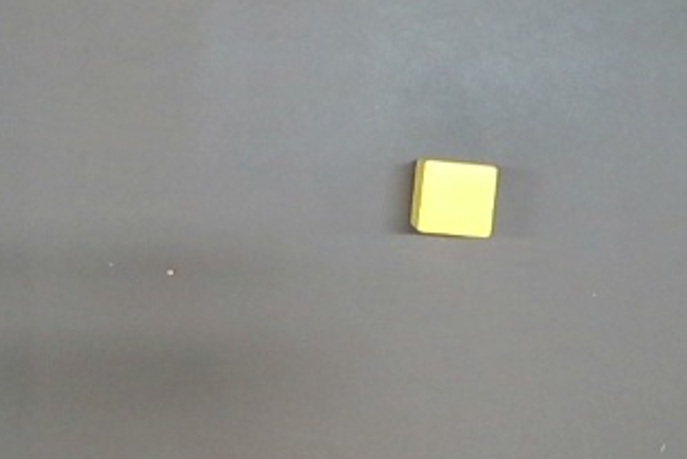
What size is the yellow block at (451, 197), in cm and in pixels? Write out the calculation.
Physical size ~ 5.4 cm
Edge pixels: (413, 195), (494, 201)
Size in pixels = sqrt((494 - 413)**2 + (201 - 195)**2) = 81 px
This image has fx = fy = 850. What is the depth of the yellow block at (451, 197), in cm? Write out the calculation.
Distance from the camera = focal length * physical size / size in pixels = 850 * 5.4 / 81 = 56.7 cm
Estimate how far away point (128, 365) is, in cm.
64.2
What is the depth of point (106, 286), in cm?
63.7
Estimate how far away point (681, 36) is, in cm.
60.4
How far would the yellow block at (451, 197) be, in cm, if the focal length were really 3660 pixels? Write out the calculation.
Distance from the camera = focal length * physical size / size in pixels = 3660 * 5.4 / 81 = 244.0 cm
